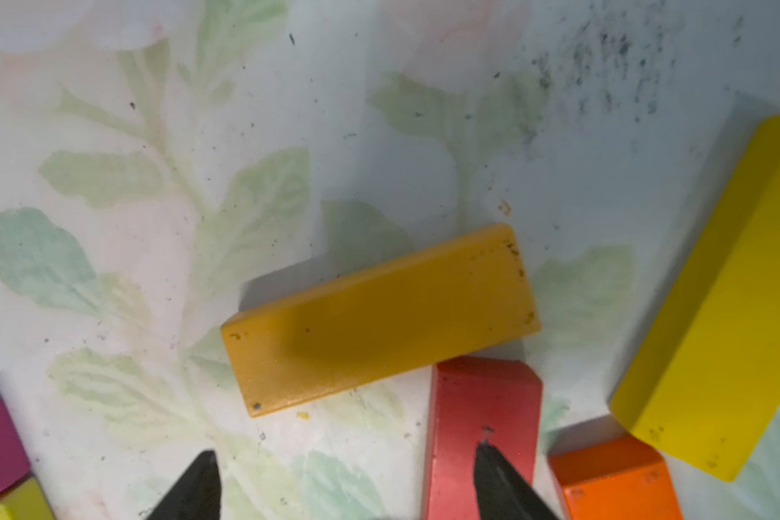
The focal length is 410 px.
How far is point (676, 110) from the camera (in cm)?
11.7
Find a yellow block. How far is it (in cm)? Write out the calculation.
Position in the image: (437, 303)
Edges: (234, 371), (525, 274)
Size in the image = sqrt((525 - 234)^2 + (371 - 274)^2) = 307 px
Real size ≈ 8.9 cm
Distance from the camera = focal length * real size / size in the image = 410 * 8.9 / 307 = 11.9 cm
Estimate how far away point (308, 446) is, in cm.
13.9
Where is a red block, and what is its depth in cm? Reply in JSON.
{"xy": [486, 394], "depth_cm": 11.8}
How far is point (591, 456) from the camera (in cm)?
12.4
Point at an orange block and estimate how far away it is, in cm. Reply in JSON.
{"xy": [618, 499], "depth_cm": 11.6}
